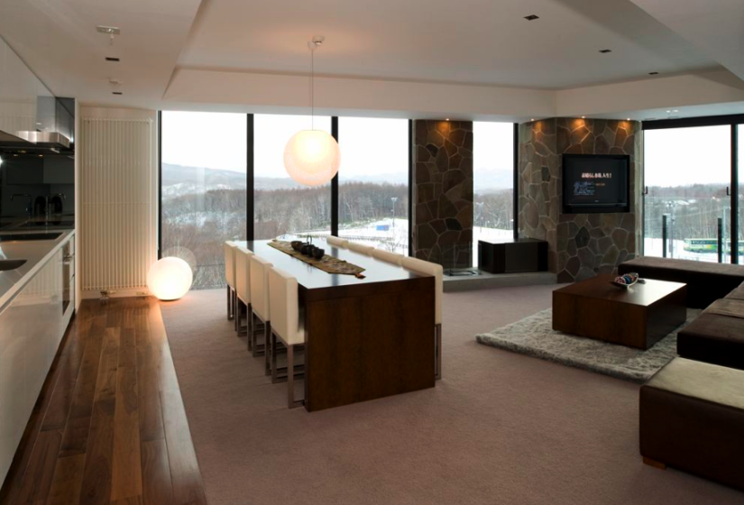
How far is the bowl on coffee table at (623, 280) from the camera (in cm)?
492.2
